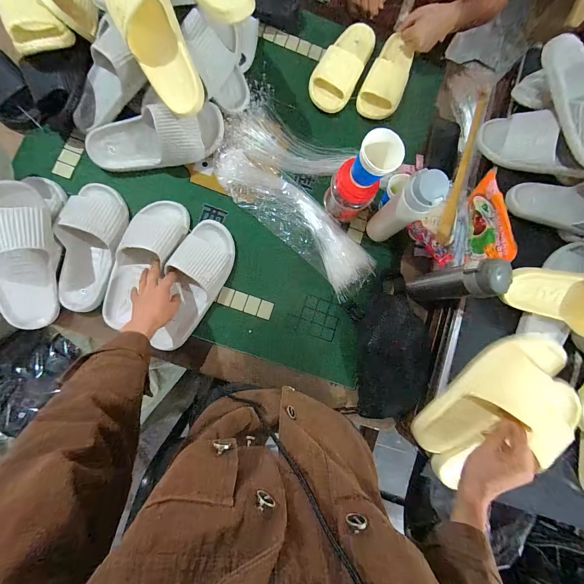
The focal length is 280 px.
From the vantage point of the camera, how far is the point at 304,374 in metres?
0.644

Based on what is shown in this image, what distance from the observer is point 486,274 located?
0.466 metres

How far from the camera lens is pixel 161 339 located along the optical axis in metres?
0.581

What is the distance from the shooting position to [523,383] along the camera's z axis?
424 mm

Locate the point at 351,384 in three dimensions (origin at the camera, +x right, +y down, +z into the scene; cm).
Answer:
(13.6, 21.0, 64.0)

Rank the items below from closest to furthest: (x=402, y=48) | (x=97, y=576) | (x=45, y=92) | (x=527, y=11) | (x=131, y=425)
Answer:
1. (x=97, y=576)
2. (x=131, y=425)
3. (x=45, y=92)
4. (x=402, y=48)
5. (x=527, y=11)

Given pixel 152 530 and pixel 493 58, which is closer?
pixel 152 530

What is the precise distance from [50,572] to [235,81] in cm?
80.7

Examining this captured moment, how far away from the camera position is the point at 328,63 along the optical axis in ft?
2.265

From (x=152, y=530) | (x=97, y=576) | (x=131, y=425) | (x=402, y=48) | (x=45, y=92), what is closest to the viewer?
(x=97, y=576)

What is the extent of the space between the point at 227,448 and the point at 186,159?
0.616m

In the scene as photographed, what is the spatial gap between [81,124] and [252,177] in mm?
403

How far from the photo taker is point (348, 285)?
2.127 feet

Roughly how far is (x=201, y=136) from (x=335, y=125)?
330 mm

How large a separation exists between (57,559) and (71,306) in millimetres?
521

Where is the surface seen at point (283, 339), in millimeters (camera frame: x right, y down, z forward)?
(-19, 108, 645)

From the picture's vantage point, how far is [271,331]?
0.644 meters

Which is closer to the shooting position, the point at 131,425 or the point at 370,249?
the point at 131,425

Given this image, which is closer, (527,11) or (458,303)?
(458,303)

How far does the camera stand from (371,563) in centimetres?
20.2

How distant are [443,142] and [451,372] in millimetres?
573

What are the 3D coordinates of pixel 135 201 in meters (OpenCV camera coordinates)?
(-0.369, -0.214, 0.662)

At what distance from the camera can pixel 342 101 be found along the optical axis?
0.695 m
